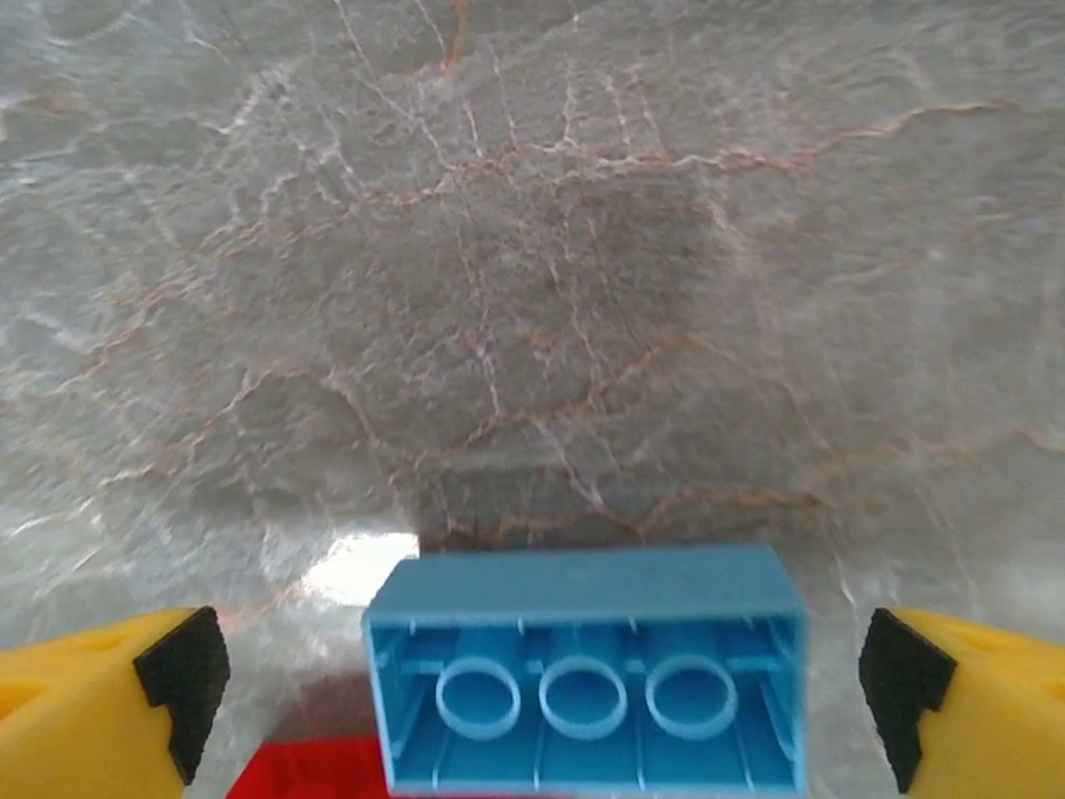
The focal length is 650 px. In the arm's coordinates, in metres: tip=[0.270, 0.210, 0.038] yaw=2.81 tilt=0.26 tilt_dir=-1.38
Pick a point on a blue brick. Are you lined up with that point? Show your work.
Blue brick: at (583, 673)
Spot straight below the gripper: (545, 622)
Gap right in the picture ≈ 0.006 m
Gap up in the picture ≈ -0.008 m
Picture right, in the arm's axes = (cos(yaw), sin(yaw)) = (cos(2.81), sin(2.81)) = (-0.946, 0.326)
Picture up, in the arm's axes = (-sin(yaw), cos(yaw)) = (-0.326, -0.946)
Move = gap right × picture right + gap up × picture up = 0.006 × (-0.946, 0.326) + (-0.008) × (-0.326, -0.946) = (-0.003, 0.010) m
Target = tip + move = (0.270, 0.210) + (-0.003, 0.010) = (0.267, 0.220) m
Distance to move = √((-0.003)² + 0.010²) = 0.010 m
Lined up (within 0.02 m)? 0.010 < 0.02, so yes
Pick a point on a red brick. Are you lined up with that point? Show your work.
Red brick: at (315, 774)
Spot straight below the gripper: (545, 622)
Gap right in the picture ≈ -0.046 m
Gap up in the picture ≈ -0.042 m
Picture right, in the arm's axes = (cos(yaw), sin(yaw)) = (cos(2.81), sin(2.81)) = (-0.946, 0.326)
Picture up, in the arm's axes = (-sin(yaw), cos(yaw)) = (-0.326, -0.946)
Move = gap right × picture right + gap up × picture up = -0.046 × (-0.946, 0.326) + (-0.042) × (-0.326, -0.946) = (0.057, 0.025) m
Target = tip + move = (0.270, 0.210) + (0.057, 0.025) = (0.327, 0.235) m
Distance to move = √(0.057² + 0.025²) = 0.062 m
Lined up (within 0.02 m)? 0.062 ≥ 0.02, so no
